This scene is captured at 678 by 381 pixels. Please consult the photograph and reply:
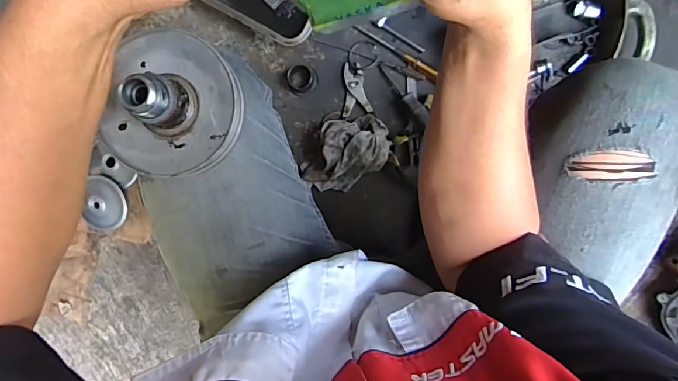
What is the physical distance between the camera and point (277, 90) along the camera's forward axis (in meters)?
0.885

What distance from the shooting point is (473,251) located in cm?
37.9

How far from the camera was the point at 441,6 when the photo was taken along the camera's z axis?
25.2 cm

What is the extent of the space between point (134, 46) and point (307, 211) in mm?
250

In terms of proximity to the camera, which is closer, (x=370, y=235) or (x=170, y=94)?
(x=170, y=94)

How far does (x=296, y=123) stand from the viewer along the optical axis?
2.862ft

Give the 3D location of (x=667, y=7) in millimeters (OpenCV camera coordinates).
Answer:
(584, -325, 782)

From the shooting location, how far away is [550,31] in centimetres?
79.1

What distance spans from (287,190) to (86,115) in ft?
0.893

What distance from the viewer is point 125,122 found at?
1.363 feet

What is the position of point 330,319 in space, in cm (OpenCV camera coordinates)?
(-0.8, 11.7, 39.9)

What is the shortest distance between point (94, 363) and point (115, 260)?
9.19 inches

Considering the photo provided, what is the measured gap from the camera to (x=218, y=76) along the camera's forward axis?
0.404 meters

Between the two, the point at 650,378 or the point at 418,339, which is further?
the point at 418,339

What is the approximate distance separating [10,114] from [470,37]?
26.1 centimetres

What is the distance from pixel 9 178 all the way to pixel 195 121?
8.27 inches

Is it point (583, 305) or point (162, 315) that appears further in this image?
point (162, 315)

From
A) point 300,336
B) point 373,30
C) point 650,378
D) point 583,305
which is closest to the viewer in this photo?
point 650,378

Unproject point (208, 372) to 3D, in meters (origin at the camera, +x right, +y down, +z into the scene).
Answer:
(-0.081, 0.113, 0.274)

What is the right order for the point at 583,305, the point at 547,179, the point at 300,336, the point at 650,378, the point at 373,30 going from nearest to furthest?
the point at 650,378
the point at 583,305
the point at 300,336
the point at 547,179
the point at 373,30

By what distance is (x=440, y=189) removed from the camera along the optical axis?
0.366 metres

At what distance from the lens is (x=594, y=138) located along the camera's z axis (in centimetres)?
37.3

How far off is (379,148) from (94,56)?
594mm
